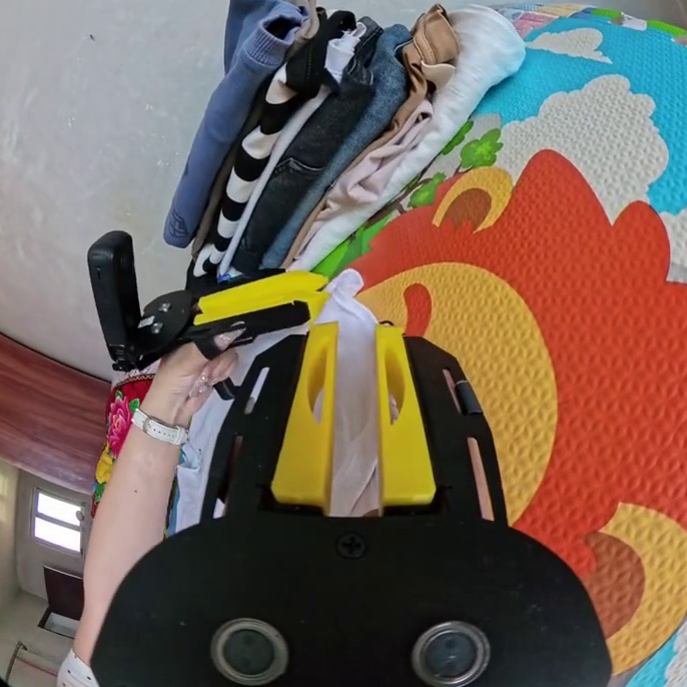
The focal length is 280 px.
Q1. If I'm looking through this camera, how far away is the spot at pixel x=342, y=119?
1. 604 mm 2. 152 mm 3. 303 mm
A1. 3

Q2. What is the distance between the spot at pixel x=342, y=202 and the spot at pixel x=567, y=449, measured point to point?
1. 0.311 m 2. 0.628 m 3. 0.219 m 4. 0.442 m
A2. 4

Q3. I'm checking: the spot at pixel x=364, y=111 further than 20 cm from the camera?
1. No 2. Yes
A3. 2

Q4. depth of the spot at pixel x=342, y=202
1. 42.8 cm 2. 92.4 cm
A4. 1

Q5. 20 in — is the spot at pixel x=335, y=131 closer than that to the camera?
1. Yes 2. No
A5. 1

